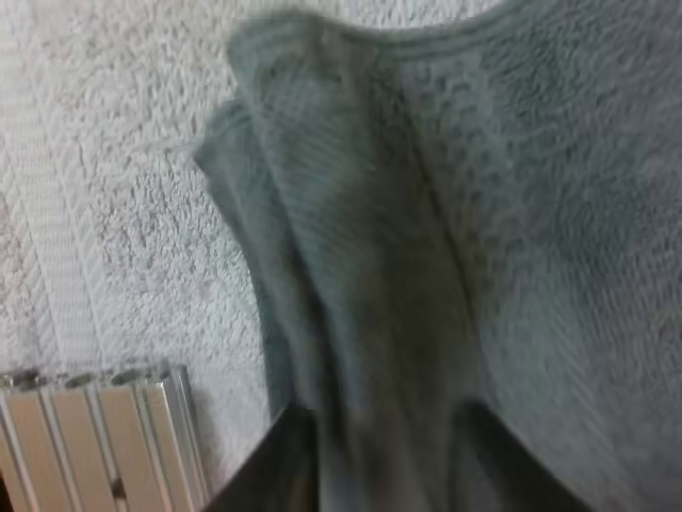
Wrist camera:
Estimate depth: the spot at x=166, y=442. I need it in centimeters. Maybe 26 centimeters.
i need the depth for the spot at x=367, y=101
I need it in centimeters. 15 centimeters.
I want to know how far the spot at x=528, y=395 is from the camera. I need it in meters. It's roughly 0.16 meters from the lens.
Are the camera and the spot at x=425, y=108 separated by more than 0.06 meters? Yes
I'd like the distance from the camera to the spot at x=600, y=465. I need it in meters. It's 0.17 meters away.
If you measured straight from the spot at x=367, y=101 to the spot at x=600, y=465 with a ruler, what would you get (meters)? The distance is about 0.11 meters.
